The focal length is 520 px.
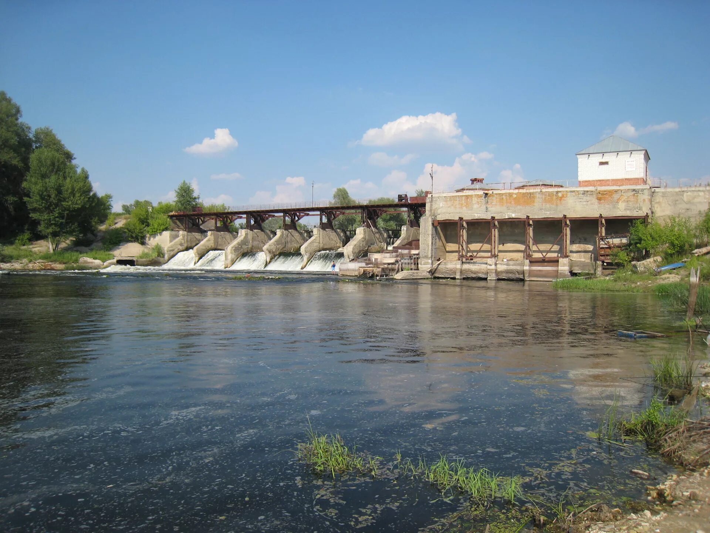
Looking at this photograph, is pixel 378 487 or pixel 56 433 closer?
pixel 378 487

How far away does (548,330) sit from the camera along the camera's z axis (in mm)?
15062

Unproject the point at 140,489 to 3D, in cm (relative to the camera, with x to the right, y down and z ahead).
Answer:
(-210, 218, 514)

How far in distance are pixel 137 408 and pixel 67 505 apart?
2.75 m

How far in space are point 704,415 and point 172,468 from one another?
6.57 meters

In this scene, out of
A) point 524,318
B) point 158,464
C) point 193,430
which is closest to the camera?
point 158,464

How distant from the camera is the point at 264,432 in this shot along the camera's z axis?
21.7ft

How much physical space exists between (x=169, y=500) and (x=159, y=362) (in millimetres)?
6100

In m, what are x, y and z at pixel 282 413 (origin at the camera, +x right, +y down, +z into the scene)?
(-1.01, 2.06, 7.36)

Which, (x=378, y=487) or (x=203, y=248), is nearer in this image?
(x=378, y=487)

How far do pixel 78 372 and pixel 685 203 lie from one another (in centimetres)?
3954

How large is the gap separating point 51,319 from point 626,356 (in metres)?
16.6

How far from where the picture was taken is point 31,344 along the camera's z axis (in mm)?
12461

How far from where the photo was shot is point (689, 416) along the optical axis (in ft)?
22.1

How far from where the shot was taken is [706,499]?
450 centimetres

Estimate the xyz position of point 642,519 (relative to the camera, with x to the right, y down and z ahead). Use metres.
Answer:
(2.33, 2.05, 4.24)

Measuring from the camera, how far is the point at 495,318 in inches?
706

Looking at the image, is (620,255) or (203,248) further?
(203,248)

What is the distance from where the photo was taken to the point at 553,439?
6.36 metres

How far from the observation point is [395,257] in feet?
152

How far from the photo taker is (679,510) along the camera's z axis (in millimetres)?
4391

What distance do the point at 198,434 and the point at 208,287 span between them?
2718 centimetres

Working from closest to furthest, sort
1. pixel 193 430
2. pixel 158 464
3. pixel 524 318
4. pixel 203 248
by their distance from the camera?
pixel 158 464, pixel 193 430, pixel 524 318, pixel 203 248
